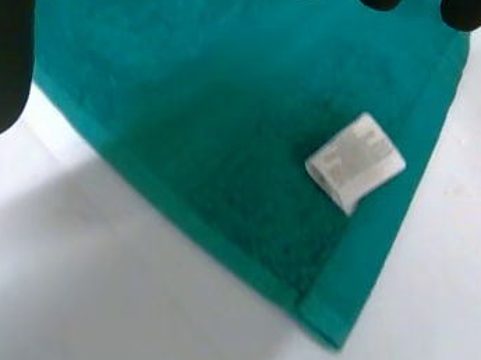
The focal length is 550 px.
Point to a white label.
(x=354, y=162)

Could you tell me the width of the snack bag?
The camera can't see the snack bag from here.

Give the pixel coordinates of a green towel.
(x=211, y=60)

